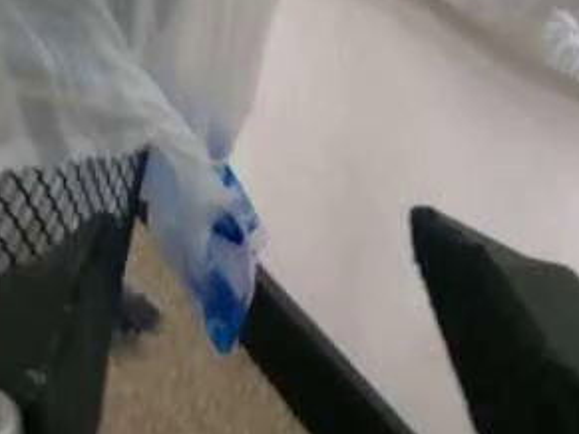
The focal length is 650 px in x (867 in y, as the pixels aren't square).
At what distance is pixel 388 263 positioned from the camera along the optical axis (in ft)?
1.278

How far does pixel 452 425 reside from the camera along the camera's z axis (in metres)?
0.373

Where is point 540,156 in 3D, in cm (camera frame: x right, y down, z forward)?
(11.8, -2.1, 32.7)

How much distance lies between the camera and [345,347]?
1.370 ft

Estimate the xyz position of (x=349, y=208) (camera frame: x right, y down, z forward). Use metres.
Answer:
(0.035, -0.004, 0.405)

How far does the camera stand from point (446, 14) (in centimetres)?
34.6

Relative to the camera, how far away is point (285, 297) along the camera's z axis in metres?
0.444

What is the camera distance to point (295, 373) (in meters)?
0.435

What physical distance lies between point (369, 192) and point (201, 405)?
14.9cm

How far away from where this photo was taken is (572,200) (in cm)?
32.0

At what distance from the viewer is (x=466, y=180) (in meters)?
0.353

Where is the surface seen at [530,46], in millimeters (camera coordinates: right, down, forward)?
(109, -58, 316)

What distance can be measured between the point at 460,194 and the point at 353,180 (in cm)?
6.8

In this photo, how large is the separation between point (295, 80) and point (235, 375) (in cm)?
15.5

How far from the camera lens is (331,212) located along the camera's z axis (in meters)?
0.414
